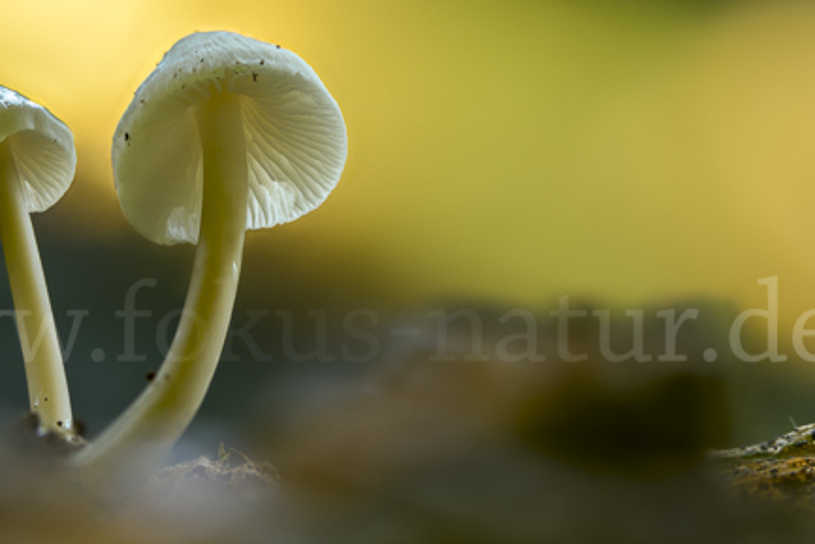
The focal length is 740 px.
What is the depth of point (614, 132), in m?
0.088
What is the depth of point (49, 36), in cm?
9.1
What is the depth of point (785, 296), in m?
0.080
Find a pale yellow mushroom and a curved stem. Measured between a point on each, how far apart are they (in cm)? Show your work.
Pale yellow mushroom: at (209, 194), depth ≈ 6.8 cm
Curved stem: at (202, 298), depth ≈ 6.4 cm
Offset in the image plane ≈ 0.9 cm
Depth offset = 6.8 − 6.4 = 0.4 cm
Straight-line distance = √(offset in the image plane² + depth offset²) = √(0.9² + 0.4²) = 1.0 cm
